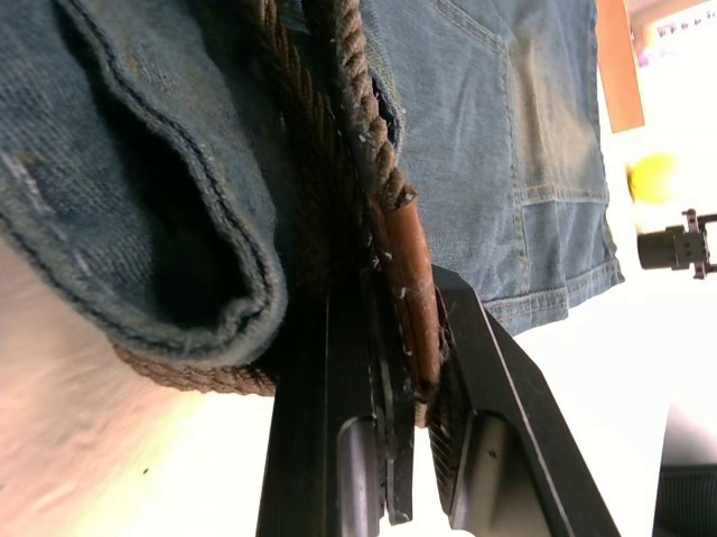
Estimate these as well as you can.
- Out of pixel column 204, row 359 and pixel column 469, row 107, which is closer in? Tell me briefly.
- Looks like pixel column 204, row 359.
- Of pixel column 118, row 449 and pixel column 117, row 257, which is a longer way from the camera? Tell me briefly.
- Pixel column 118, row 449 is further.
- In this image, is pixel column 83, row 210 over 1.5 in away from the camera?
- Yes.
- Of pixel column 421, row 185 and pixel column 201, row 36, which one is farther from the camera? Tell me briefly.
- Looks like pixel column 421, row 185.
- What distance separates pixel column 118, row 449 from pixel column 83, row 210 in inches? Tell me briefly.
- Straight line: 2.2 in.
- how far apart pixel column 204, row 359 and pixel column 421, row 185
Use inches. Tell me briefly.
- I get 5.3 in.
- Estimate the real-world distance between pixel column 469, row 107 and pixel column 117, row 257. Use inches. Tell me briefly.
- I get 7.6 in.
